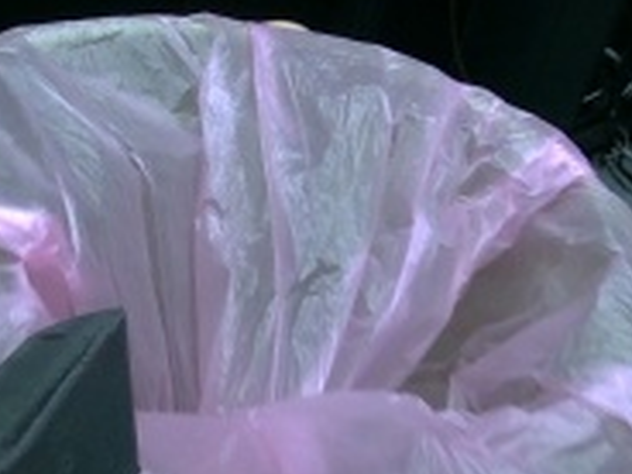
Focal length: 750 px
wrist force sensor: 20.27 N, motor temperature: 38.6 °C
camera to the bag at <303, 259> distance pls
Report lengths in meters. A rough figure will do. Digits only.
0.21

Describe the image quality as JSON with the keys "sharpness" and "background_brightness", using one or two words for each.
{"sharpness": "slightly blurry", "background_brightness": "dark"}

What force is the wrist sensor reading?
20.27 N

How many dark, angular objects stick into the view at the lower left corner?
There is one dark, angular object at the lower left.

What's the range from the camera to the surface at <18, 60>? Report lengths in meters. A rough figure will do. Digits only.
0.21

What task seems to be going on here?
The gripper seems to be reaching into or handling a pink plastic liner, perhaps to drop something in a bin, though the exact task isn't clear.

